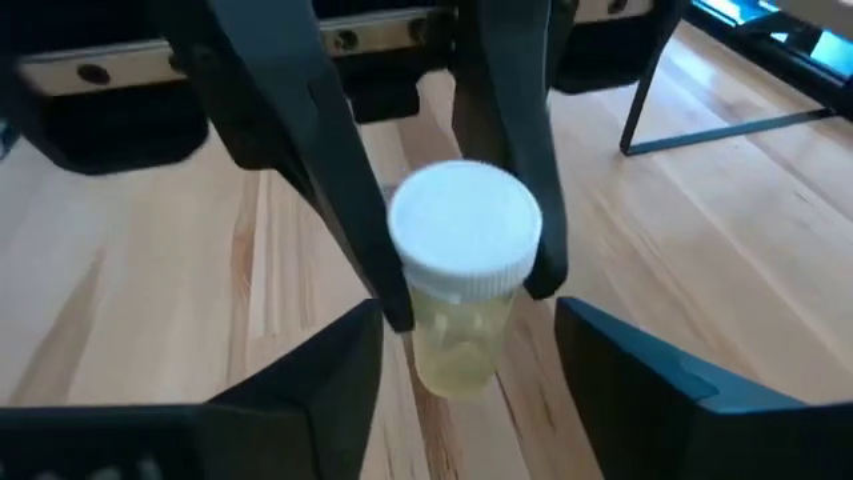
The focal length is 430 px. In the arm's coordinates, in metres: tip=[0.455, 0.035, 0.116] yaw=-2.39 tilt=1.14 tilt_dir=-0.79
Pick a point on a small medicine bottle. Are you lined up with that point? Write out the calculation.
Small medicine bottle: at (467, 214)
Where the gripper would land if lowered straight down: (476, 314)
Error right in the image ≈ -0.003 m
Error up in the image ≈ -0.006 m (as if seen from straight overhead; perspective puts the point's pixel above the landing spot)
Image right, in the arm's axes = (cos(yaw), sin(yaw)) = (cos(-2.39), sin(-2.39)) = (-0.731, -0.683)
Image up, in the arm's axes = (-sin(yaw), cos(yaw)) = (0.683, -0.731)
Move = error right × image right + error up × image up = -0.003 × (-0.731, -0.683) + (-0.006) × (0.683, -0.731) = (-0.002, 0.006) m
Goal = tip + move = (0.455, 0.035) + (-0.002, 0.006) = (0.453, 0.041) m
Distance to move = √((-0.002)² + 0.006²) = 0.006 m
Lined up (within 0.02 m)? 0.006 < 0.02, so yes
